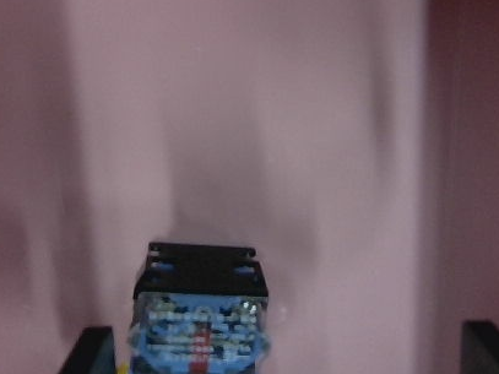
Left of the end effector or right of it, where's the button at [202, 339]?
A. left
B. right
A
